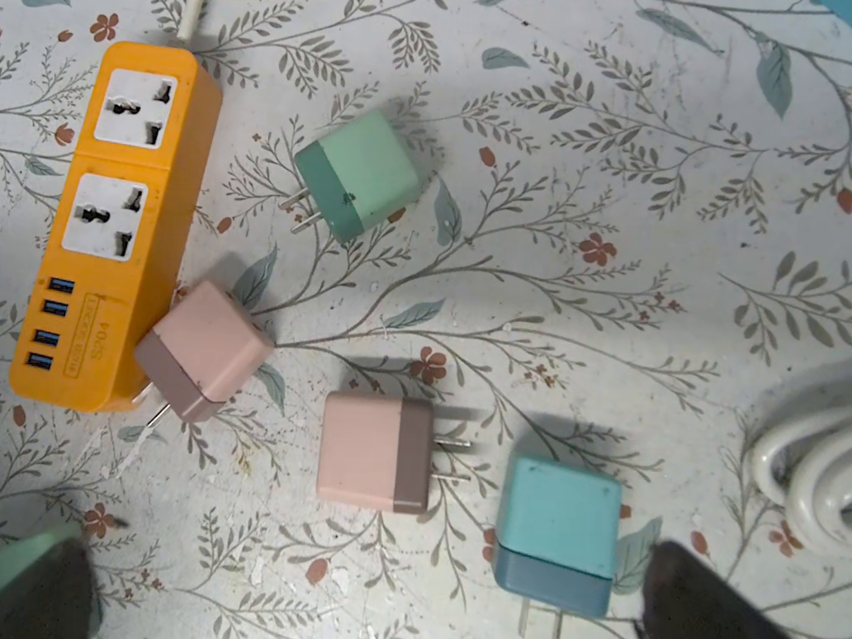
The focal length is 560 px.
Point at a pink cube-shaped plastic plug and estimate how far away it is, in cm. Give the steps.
Location: (376, 461)
Endpoints: (320, 446), (431, 458)
Size in the image = √((431 - 320)² + (458 - 446)²) = 112 px
Actual size ≈ 4.5 cm
Distance from the camera = focal length · actual size / size in the image = 560 · 4.5 / 112 = 22.5 cm
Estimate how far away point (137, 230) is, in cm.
24.7
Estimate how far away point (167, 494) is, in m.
0.253
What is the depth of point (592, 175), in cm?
26.0
